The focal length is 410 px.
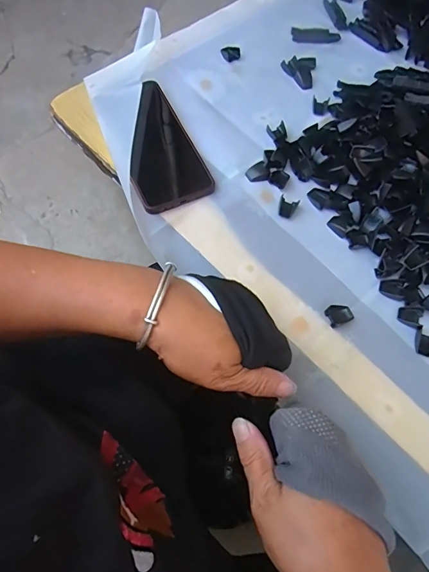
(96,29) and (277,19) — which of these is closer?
(277,19)

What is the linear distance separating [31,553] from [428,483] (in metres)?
0.292

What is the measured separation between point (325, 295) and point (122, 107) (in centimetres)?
28.6

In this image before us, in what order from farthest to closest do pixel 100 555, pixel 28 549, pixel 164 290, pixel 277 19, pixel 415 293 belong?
pixel 277 19, pixel 415 293, pixel 164 290, pixel 100 555, pixel 28 549

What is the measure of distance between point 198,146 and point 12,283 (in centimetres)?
25.3

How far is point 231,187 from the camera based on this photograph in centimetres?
42.6

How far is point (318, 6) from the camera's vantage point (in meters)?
0.556

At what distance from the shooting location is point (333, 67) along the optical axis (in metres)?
0.512

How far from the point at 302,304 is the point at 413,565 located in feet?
1.955

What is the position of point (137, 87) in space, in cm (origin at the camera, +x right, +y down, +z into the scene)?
(-8.2, -21.0, 43.3)

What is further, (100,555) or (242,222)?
(242,222)

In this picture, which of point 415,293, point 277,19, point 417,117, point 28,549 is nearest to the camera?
point 28,549

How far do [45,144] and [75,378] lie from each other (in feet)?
2.696

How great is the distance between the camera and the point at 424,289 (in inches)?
15.17

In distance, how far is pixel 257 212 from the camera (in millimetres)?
414

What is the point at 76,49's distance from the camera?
1.158 meters

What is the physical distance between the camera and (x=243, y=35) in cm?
52.7

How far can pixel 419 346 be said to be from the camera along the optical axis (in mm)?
365

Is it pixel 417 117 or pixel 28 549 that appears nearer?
pixel 28 549

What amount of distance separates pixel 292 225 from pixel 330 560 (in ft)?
0.934

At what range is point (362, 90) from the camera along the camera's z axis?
494 mm

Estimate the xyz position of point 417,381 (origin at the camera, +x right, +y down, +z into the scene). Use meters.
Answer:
(0.176, 0.083, 0.355)

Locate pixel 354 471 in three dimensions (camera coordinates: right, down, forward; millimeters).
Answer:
(88, 117, 257)
